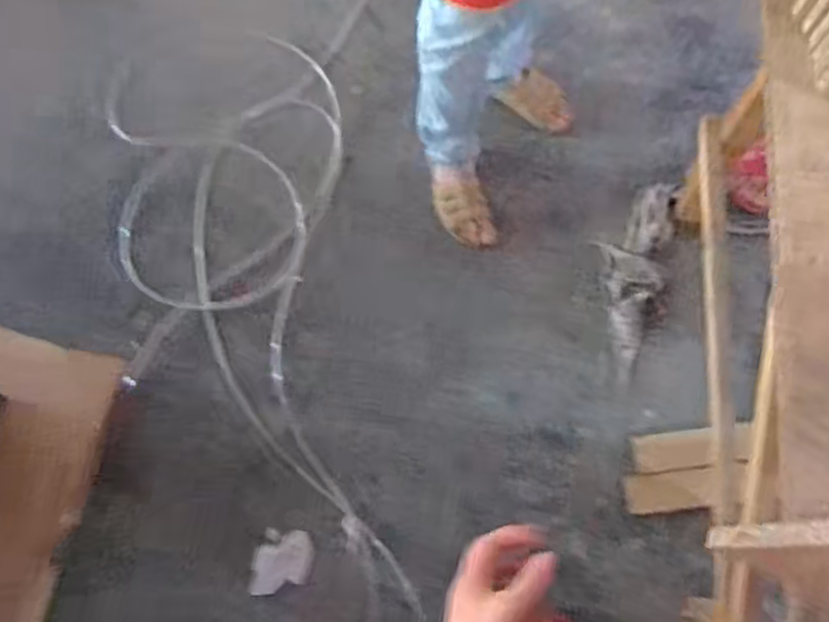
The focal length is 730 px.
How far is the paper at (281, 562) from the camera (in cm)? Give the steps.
Opposite edges: (271, 528), (271, 594)
Physical size ≈ 12.0 cm
Size in pixels = 594 - 528 = 66 px
Depth = focal length × physical size / size in pixels = 730 × 12.0 / 66 = 132.7 cm
